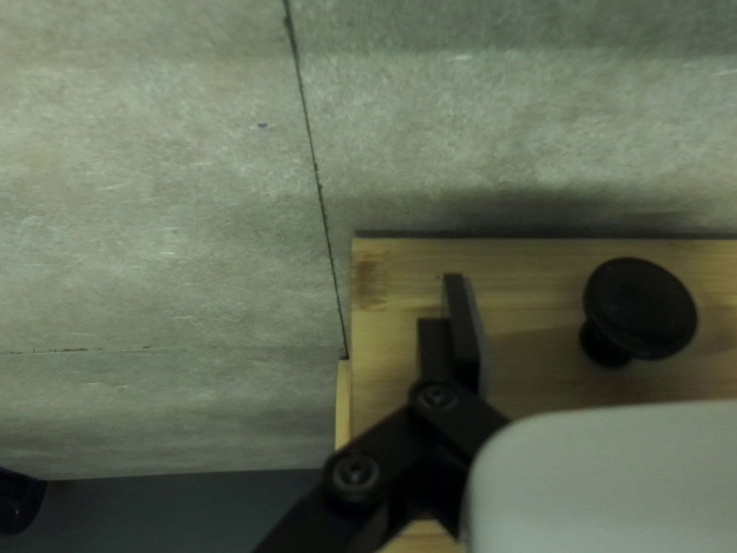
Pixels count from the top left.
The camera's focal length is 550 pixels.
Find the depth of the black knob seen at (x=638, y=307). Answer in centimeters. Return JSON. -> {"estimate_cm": 15.1}
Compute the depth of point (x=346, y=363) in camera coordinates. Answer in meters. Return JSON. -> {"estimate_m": 0.289}
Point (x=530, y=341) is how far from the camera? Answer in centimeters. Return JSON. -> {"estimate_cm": 16.1}
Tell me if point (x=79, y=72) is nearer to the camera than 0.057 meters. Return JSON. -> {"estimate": false}
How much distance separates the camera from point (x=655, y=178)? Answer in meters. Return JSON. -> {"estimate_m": 0.164}
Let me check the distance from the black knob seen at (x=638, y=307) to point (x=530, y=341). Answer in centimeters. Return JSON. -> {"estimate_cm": 3.2}
